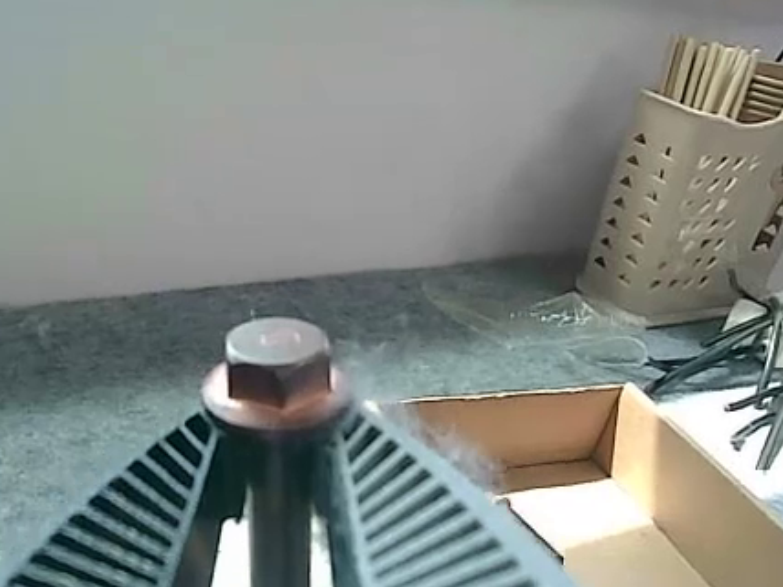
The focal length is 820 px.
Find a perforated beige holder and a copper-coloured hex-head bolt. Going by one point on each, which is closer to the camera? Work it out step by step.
Perforated beige holder: pixel (710, 189), depth ≈ 56.2 cm
Copper-coloured hex-head bolt: pixel (275, 381), depth ≈ 12.1 cm
Compare the depths: 12.1 < 56.2
Closer: copper-coloured hex-head bolt
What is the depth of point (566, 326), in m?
0.568
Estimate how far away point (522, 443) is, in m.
0.419
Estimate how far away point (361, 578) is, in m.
0.092
